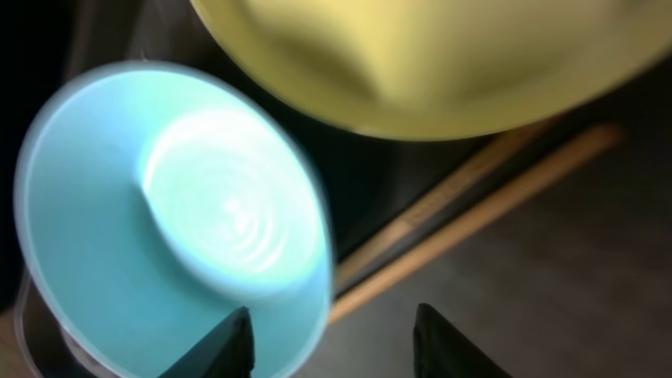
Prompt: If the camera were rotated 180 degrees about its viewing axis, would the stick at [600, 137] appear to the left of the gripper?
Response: yes

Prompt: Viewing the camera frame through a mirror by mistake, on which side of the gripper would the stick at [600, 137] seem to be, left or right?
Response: left

